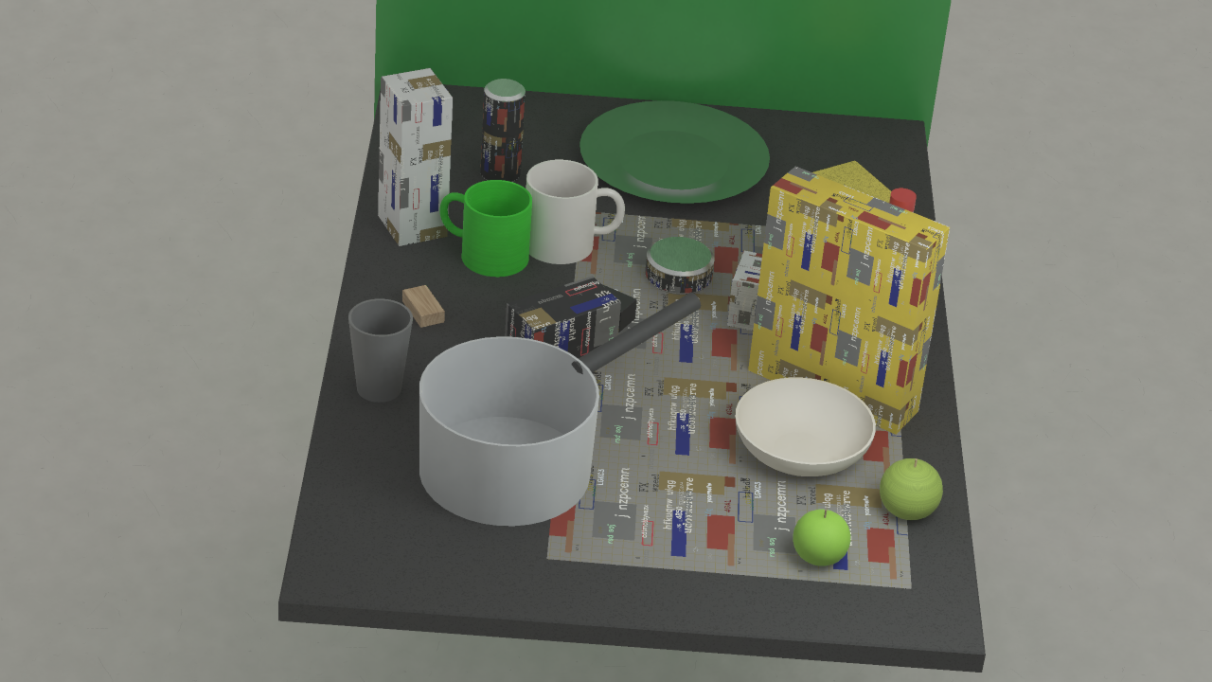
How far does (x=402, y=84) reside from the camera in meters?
3.327

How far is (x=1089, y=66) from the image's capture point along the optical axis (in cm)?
537.9

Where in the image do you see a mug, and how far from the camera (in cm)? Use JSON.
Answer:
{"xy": [566, 210], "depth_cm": 335.5}

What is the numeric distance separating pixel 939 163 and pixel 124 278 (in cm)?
153.2

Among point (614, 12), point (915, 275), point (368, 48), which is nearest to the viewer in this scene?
point (915, 275)

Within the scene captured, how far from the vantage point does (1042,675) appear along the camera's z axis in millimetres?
3934

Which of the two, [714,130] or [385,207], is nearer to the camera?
[385,207]

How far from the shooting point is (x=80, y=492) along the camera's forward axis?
412.1cm

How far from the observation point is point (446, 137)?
3343mm

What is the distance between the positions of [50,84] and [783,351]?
229.5cm

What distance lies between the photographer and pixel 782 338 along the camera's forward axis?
3192 millimetres

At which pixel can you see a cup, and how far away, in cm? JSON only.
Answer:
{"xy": [380, 347], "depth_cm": 309.1}

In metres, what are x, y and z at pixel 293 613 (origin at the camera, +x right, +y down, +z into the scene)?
(-0.333, 0.289, 2.872)

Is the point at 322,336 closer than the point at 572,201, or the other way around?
the point at 572,201

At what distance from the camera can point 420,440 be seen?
118.44 inches

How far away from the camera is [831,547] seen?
2.932m

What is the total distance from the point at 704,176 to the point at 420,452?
0.741m

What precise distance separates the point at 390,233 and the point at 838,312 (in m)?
0.631

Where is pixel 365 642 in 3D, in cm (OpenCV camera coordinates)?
(-34.6, 43.5, 389.5)
